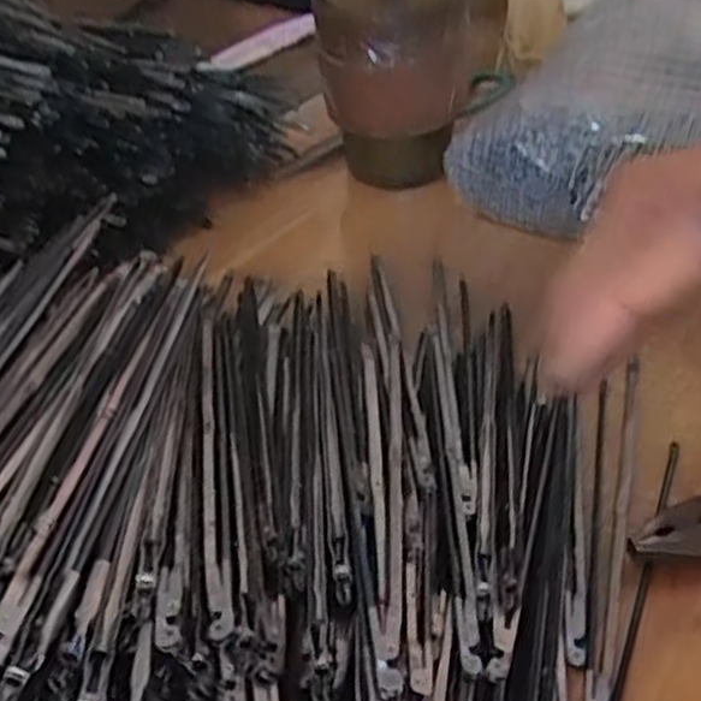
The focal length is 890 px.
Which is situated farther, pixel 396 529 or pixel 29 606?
pixel 396 529

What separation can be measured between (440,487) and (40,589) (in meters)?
0.140

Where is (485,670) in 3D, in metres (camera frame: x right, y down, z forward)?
(0.041, 0.097, 0.264)

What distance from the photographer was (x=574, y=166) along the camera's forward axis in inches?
17.04

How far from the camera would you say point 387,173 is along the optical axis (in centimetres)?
52.5

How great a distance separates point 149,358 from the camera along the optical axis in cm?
33.1

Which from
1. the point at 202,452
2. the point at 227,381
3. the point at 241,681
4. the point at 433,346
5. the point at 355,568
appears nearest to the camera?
the point at 241,681

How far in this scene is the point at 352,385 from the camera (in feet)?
1.189

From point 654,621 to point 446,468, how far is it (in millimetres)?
91

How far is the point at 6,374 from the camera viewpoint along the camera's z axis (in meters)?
0.317

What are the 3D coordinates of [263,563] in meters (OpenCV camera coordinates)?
(-0.026, 0.064, 0.268)

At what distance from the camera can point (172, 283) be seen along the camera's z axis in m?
0.372

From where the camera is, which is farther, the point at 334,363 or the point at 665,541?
the point at 334,363

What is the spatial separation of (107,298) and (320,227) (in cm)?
18.3

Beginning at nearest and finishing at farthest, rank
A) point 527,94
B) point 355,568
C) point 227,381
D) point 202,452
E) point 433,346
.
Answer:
1. point 355,568
2. point 202,452
3. point 227,381
4. point 433,346
5. point 527,94

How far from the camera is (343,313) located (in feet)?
1.377

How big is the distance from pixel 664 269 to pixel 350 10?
34.8 cm

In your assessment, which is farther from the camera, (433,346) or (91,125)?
(91,125)

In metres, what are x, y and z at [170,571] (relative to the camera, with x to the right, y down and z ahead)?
(-0.050, 0.062, 0.249)

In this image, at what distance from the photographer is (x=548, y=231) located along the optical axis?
1.563 ft

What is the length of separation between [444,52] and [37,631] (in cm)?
36.8

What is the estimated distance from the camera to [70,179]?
461 mm

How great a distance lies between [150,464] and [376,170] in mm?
289
